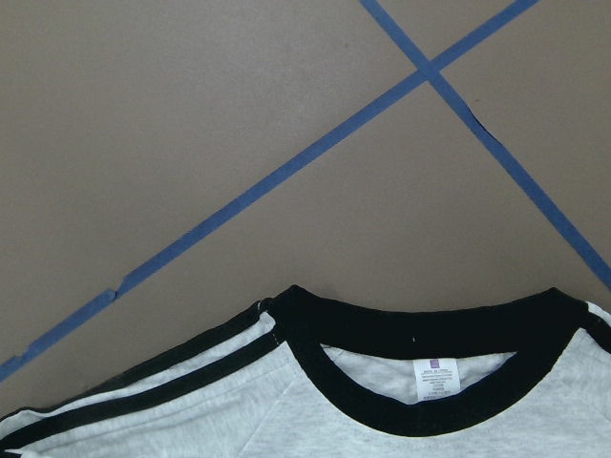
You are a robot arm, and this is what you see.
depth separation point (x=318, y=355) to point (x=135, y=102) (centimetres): 4.3
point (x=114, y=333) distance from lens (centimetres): 29.3
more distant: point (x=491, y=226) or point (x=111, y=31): point (x=111, y=31)
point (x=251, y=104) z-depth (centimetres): 31.7
